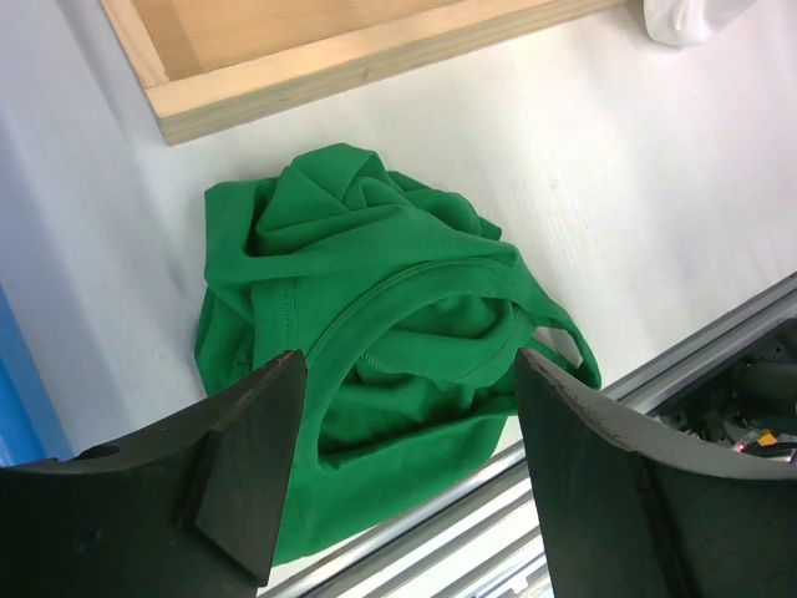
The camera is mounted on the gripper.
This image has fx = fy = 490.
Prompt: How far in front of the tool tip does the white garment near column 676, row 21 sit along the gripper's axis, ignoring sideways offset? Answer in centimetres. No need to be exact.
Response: Approx. 34 cm.

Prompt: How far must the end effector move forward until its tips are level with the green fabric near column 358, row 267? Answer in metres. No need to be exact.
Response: Approx. 0.10 m.

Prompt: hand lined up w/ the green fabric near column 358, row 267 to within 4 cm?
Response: No.

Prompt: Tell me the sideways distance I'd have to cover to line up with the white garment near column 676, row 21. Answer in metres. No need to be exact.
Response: Right 0.21 m.

